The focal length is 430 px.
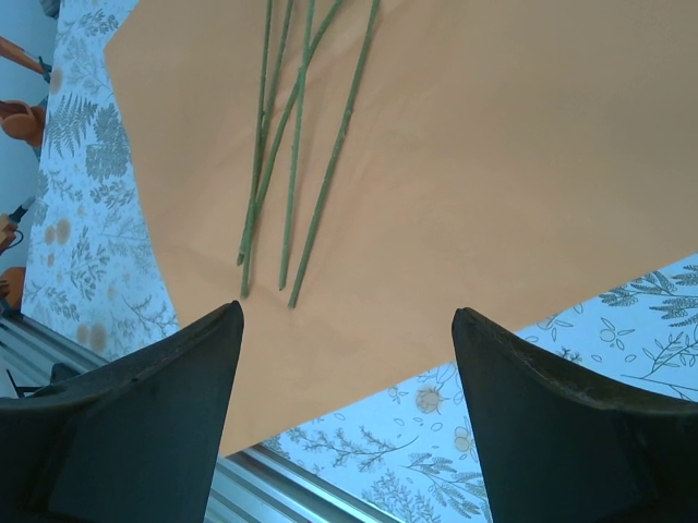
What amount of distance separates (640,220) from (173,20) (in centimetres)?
53.4

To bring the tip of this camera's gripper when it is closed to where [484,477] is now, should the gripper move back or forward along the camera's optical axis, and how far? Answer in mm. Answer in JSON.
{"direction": "back", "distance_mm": 34}

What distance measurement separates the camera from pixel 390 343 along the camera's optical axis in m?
0.35

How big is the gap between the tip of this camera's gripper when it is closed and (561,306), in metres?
0.20

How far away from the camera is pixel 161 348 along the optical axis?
10.1cm

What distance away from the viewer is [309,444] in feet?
1.26

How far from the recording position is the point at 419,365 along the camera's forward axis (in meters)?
0.33

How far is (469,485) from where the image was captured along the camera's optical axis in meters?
0.31

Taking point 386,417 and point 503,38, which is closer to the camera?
point 503,38

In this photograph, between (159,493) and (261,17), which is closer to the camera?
(159,493)

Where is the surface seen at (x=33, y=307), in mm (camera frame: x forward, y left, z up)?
(667, 500, -75)

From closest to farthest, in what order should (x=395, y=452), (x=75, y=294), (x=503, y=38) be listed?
(x=503, y=38) → (x=395, y=452) → (x=75, y=294)

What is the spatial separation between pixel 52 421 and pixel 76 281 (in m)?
0.65

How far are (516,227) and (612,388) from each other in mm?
236

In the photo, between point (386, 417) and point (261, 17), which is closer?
point (386, 417)

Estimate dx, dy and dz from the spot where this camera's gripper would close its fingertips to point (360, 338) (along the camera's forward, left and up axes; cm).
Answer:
(21.1, -0.9, -4.7)

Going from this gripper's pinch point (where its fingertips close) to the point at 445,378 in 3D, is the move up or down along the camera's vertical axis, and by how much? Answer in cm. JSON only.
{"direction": "down", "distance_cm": 7.0}

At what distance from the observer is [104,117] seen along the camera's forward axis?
22.90 inches

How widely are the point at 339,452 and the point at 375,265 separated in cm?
16.4

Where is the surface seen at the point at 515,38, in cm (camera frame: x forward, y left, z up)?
(30.5, -11.8, 15.9)

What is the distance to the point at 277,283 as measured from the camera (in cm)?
40.9

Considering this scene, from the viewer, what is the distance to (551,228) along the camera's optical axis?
288 mm

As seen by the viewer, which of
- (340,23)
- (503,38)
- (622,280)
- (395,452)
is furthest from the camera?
(340,23)

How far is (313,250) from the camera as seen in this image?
0.39 metres

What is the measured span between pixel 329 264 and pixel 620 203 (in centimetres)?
22.2

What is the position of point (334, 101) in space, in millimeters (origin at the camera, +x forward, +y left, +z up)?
(384, 15, 142)

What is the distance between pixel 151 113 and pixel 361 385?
41.8 centimetres
